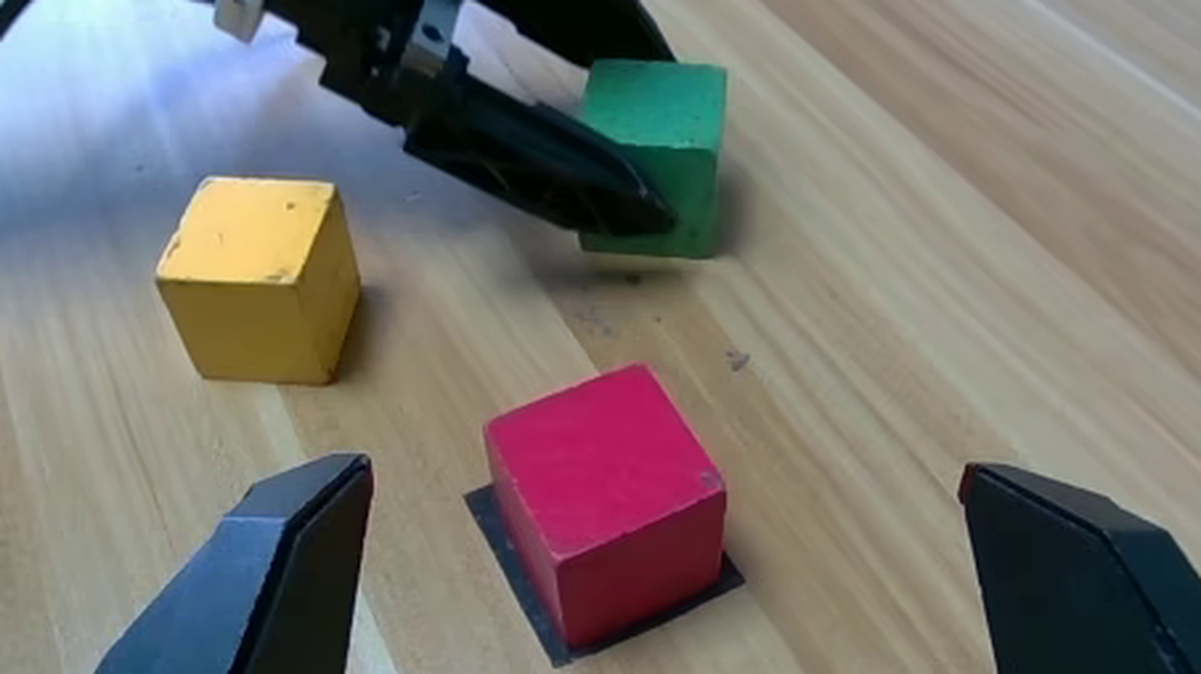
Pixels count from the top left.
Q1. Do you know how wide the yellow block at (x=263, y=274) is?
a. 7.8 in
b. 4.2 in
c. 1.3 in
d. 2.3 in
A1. d.

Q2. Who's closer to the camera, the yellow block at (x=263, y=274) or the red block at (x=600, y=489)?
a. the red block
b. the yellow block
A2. a.

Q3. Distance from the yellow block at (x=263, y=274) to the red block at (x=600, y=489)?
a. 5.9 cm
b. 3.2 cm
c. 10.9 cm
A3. c.

